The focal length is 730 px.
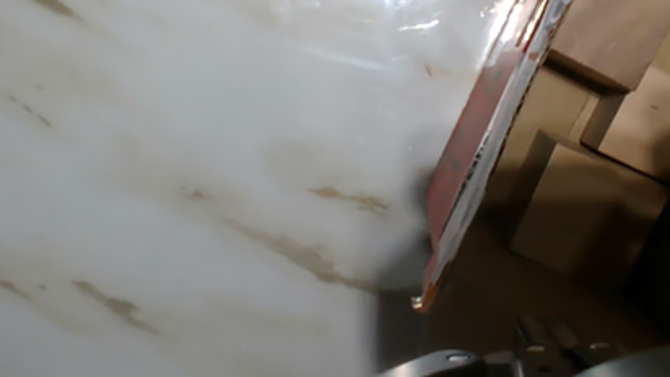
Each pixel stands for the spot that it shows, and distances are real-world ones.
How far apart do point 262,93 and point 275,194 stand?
58mm

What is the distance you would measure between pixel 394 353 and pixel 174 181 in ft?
0.533

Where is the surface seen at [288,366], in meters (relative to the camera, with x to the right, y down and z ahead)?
(-0.027, 0.105, 0.447)

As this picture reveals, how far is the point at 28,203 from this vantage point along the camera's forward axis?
0.441 meters

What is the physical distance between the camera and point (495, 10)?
396mm

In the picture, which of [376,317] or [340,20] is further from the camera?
[376,317]

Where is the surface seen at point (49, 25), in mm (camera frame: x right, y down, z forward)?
(-154, -89, 420)

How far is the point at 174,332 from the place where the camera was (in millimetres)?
449

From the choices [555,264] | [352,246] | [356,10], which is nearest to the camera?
[555,264]

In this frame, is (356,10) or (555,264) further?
(356,10)

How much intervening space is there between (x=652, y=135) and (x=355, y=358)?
0.214m

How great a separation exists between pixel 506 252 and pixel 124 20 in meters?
0.241

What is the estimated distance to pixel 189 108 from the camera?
0.422 meters

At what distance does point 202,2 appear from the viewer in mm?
410

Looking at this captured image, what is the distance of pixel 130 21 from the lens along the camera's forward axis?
1.363ft

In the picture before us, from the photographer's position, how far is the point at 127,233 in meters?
0.439

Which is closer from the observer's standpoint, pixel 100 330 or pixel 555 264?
pixel 555 264

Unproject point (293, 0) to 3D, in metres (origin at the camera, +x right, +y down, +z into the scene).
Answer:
(-0.023, -0.103, 0.405)

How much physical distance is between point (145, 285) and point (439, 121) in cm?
19.5

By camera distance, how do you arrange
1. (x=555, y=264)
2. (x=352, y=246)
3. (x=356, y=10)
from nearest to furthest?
(x=555, y=264)
(x=356, y=10)
(x=352, y=246)

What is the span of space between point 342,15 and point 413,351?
0.200m

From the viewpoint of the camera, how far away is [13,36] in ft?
1.387

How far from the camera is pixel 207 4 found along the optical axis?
41.0 cm
